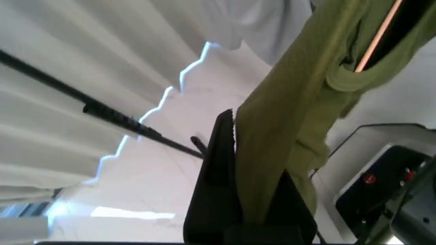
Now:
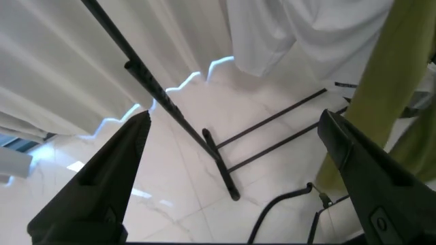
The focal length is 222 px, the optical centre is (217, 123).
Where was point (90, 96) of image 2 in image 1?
[80, 143]
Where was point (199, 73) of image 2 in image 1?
[172, 87]
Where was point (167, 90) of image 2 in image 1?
[148, 112]
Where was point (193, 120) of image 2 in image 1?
[180, 133]
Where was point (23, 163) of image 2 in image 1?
[40, 226]
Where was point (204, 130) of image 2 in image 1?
[192, 138]
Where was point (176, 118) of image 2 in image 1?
[154, 138]
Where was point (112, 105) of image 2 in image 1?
[103, 144]
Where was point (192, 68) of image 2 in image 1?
[164, 85]
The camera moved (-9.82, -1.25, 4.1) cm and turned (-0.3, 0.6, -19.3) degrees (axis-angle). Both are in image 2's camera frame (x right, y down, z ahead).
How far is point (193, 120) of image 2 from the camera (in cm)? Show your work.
Match in image 1: (180, 133)
Lens distortion: small
With the camera's turn undone = (180, 133) rotated by (0.3, -0.6, 19.3) degrees = (177, 119)
Parallax in x = 177 − 193 = -16 px
Pixels from centre = 177 − 217 = -40 px
Depth = (focal length × move right − pixels from centre × move ahead) ÷ parallax = (222 × (-9.82) − (-40) × 4.1) ÷ (-16) = (-2180.04 − (-164)) ÷ (-16) = -2016.04 ÷ (-16) = 126.0 cm
